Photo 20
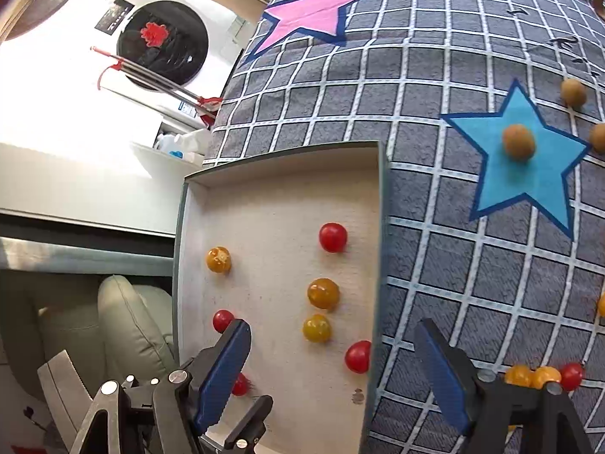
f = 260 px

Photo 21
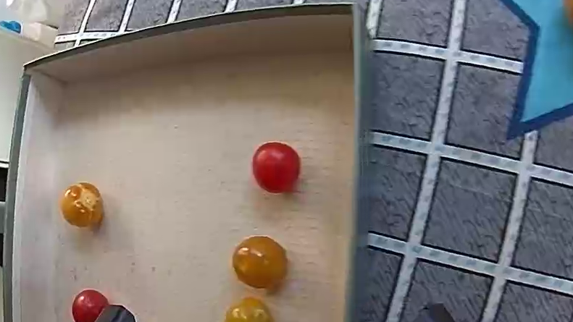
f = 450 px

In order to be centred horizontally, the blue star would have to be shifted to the left.
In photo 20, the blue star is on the right.
